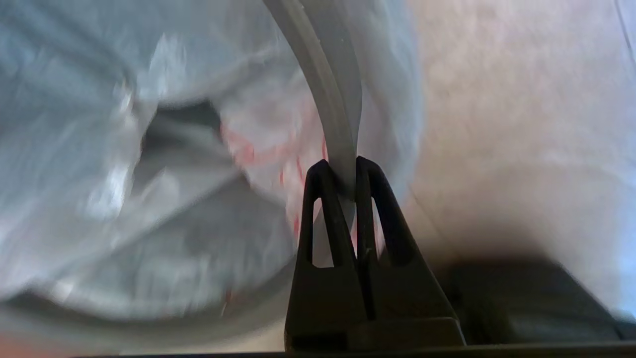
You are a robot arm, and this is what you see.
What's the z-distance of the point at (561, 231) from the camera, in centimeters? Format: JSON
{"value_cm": 50.2}
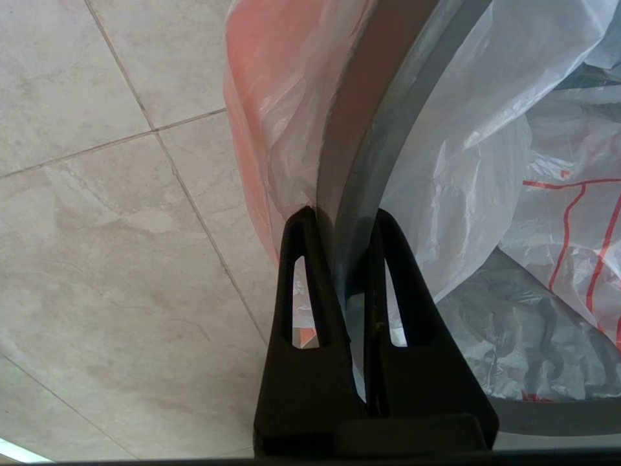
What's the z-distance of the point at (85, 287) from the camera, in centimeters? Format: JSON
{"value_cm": 46.5}
